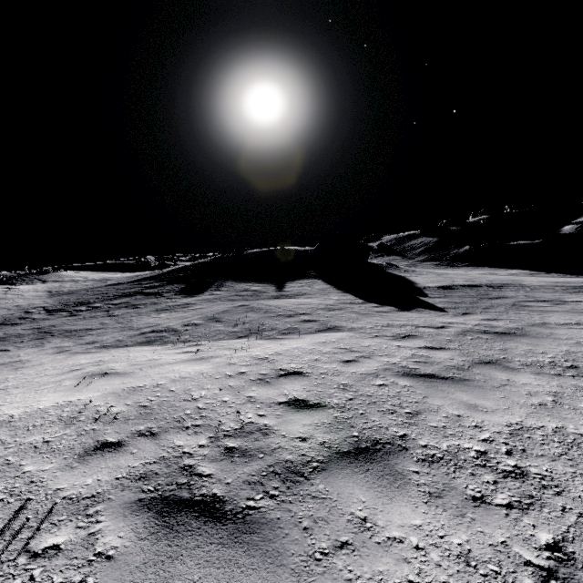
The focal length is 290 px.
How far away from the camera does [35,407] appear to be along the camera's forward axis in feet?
12.6

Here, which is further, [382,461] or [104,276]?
[104,276]

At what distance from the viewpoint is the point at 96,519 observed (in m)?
2.26

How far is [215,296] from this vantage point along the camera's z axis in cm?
1741

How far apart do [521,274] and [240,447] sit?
161 ft

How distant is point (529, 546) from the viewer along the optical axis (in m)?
2.07

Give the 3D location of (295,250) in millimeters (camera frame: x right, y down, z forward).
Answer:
(439, -4341, 31219)

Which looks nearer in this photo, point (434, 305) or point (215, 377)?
point (215, 377)

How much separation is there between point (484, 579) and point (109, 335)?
11944 mm

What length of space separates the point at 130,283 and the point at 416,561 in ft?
94.0

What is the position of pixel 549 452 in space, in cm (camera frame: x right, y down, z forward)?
(273, 170, 309)

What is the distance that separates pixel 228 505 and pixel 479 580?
1812mm

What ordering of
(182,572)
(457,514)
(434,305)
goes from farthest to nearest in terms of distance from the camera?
1. (434,305)
2. (457,514)
3. (182,572)

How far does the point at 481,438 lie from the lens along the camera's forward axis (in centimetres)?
334

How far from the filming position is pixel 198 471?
2.78 metres

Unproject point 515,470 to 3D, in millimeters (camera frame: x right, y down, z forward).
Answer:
(2167, 1734, 2824)

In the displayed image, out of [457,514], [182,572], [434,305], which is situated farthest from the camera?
[434,305]

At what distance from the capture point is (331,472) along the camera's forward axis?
280 centimetres

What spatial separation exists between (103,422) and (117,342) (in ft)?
22.7

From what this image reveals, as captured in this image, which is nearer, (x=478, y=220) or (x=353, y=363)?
(x=353, y=363)

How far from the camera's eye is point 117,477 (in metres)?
2.68

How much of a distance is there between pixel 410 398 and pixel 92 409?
4381 mm

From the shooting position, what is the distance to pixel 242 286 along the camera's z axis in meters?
19.7
